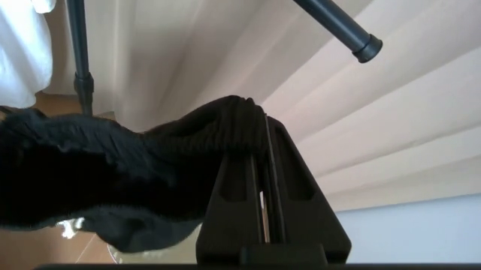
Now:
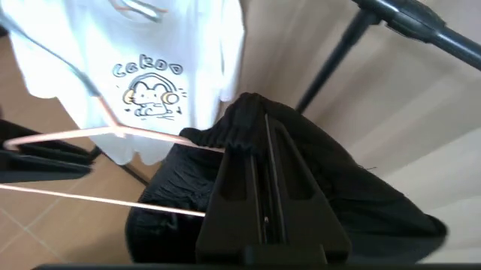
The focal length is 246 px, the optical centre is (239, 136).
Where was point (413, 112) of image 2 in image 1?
[257, 35]
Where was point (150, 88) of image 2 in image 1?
out of view
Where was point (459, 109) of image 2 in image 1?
[294, 31]
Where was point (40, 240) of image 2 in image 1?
out of view
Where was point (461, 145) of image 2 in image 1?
[301, 71]
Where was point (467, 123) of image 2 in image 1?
[302, 46]
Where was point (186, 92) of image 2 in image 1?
out of view
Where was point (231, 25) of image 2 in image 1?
out of view
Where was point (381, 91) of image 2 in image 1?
[224, 10]
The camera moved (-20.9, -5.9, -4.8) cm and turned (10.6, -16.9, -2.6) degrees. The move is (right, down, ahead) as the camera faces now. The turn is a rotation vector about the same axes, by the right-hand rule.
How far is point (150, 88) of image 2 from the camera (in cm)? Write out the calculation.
Same point in image 1: out of view, so can't triangulate
Depth ~ 67.0 cm
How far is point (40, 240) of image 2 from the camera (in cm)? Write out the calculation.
Same point in image 1: out of view, so can't triangulate
Depth ~ 104.2 cm
